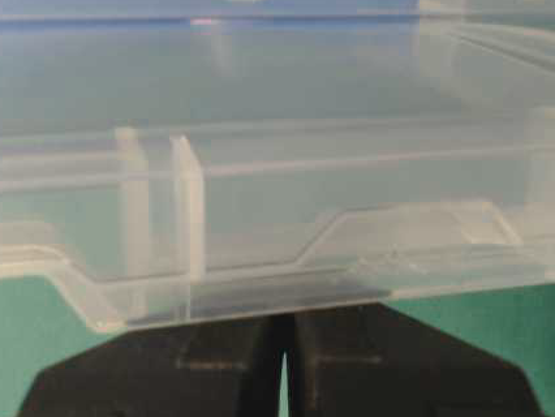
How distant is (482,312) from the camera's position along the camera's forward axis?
34.0 centimetres

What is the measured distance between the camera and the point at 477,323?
1.120ft

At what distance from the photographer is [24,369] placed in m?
0.300

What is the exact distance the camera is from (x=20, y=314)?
294mm
